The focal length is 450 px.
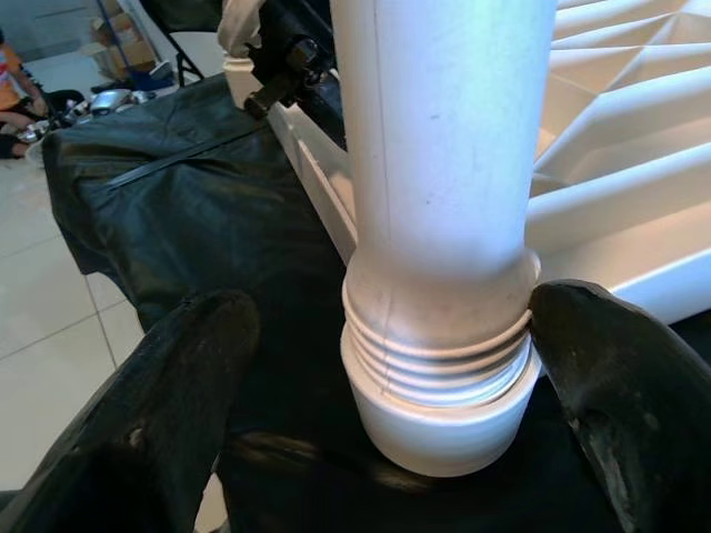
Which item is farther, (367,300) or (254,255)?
(254,255)

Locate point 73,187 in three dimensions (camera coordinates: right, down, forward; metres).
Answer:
(-0.191, -0.051, 0.305)

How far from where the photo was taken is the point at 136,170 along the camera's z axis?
31.3 cm

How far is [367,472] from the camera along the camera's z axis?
0.124m

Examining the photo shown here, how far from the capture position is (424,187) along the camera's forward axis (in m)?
0.076

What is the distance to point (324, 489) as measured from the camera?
0.121m

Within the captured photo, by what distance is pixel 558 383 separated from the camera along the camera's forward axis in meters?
0.084

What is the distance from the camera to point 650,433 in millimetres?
64

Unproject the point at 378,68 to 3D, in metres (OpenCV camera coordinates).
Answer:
(0.004, -0.030, 0.069)

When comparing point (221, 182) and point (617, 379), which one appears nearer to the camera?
point (617, 379)

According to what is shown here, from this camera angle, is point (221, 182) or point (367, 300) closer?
point (367, 300)

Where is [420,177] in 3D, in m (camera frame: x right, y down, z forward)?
(0.011, -0.014, 0.075)

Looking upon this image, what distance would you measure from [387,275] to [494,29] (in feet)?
0.157

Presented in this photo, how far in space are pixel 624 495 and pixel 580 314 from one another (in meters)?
0.028

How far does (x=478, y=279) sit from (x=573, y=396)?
0.026 metres

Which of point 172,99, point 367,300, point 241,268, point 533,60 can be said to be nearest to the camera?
point 533,60

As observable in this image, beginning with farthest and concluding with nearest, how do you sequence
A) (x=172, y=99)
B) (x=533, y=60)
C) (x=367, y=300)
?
(x=172, y=99)
(x=367, y=300)
(x=533, y=60)

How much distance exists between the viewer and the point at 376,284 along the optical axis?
95mm

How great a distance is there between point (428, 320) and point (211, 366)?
0.139 ft

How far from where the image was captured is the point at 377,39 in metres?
0.068

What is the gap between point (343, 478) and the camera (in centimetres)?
12.3

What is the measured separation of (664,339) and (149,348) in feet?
0.258
